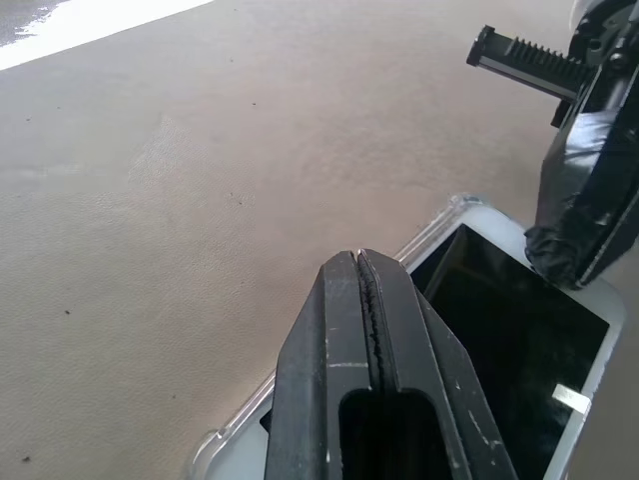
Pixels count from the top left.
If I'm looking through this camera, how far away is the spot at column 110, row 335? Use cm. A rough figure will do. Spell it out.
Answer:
nine centimetres
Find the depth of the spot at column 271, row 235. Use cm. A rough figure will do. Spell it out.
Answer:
twelve centimetres
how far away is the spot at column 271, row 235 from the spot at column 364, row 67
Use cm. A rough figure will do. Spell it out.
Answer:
ten centimetres
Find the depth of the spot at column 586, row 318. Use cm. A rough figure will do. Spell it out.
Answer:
eleven centimetres
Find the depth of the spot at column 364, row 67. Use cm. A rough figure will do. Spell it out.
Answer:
seventeen centimetres
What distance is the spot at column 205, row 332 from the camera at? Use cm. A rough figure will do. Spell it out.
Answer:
ten centimetres
